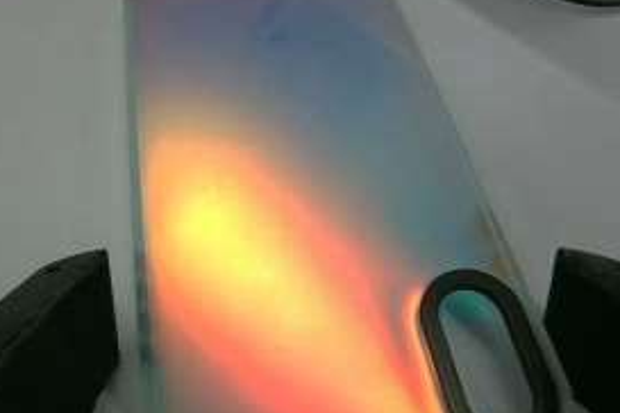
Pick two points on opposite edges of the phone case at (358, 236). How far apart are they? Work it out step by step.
Actual size ≈ 8.0 cm
Opposite edges: (137, 246), (496, 231)
Size in pixels = √((496 − 137)² + (246 − 231)²) = 359 px
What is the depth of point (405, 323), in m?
0.10
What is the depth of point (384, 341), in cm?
10.0
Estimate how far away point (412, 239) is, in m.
0.11
